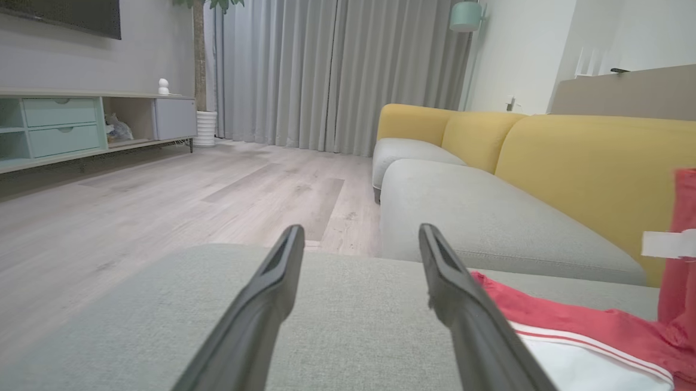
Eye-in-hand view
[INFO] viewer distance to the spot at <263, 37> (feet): 11
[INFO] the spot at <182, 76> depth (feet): 10
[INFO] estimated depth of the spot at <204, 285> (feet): 1
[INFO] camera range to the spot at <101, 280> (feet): 3
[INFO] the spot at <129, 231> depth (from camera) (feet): 4
